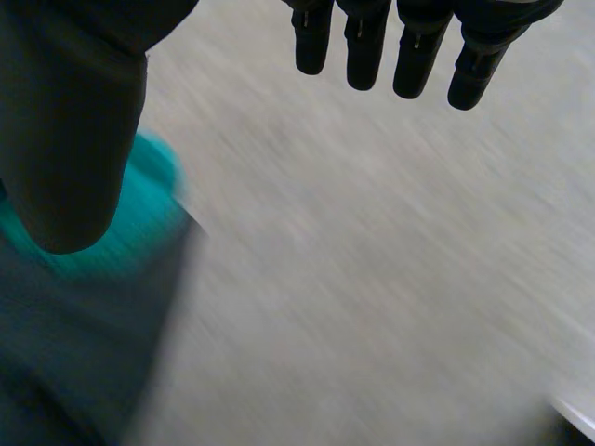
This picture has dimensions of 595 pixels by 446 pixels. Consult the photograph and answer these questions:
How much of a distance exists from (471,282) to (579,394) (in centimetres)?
48.9

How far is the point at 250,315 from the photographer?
0.675m

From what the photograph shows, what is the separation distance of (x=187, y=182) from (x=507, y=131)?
0.588m

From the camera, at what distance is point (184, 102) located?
55.9 cm

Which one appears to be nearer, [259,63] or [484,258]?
[259,63]

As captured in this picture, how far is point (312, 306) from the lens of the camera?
27.36 inches

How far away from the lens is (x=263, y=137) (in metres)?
0.596

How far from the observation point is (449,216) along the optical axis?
0.703 meters

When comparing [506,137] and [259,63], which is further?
[506,137]

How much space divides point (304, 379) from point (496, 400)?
0.485m

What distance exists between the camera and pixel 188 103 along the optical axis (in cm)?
56.0

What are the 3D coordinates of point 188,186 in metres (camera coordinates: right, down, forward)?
(-0.171, -0.054, 0.592)

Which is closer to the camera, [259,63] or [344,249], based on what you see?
[259,63]

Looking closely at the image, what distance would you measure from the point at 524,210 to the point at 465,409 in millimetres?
478

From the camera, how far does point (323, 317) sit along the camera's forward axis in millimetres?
706

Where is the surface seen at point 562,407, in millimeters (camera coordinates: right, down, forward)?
(665, 465, 899)

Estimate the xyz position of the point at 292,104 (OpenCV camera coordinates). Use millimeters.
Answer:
(-3, -187, 592)

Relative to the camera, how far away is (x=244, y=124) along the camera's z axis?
585 millimetres

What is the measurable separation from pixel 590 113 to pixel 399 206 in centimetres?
42.6

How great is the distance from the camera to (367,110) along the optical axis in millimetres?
618

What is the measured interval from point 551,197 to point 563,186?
33mm
